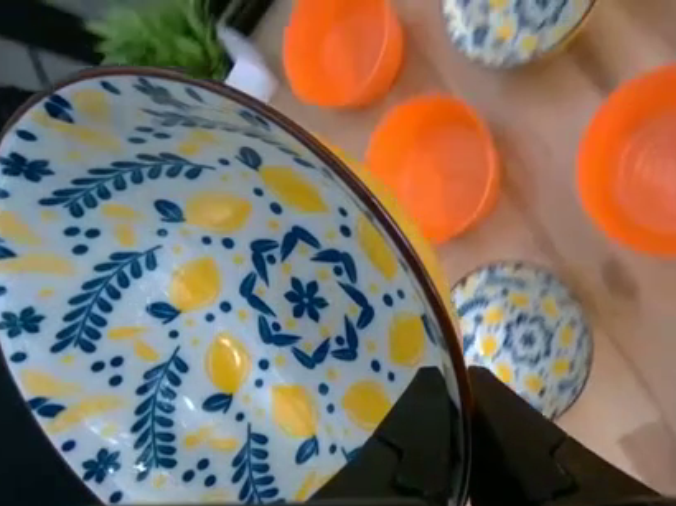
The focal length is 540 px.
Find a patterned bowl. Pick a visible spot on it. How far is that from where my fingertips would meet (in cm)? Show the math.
Where the fingertips would meet: at (461, 390), depth ≈ 10.9 cm
Patterned bowl: at (523, 322), depth ≈ 42.7 cm
Ahead = object depth - fingertip depth = 42.7 - 10.9 = 31.8 cm
Right of the fingertips ≈ 8.0 cm
Down from the fingertips ≈ 0.0 cm
Distance = sqrt(ahead^2 + right^2 + down^2) = sqrt(31.8^2 + 8.0^2 + 0.0^2) = 32.8 cm
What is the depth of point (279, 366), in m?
0.160
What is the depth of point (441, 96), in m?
0.421
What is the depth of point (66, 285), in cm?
14.7
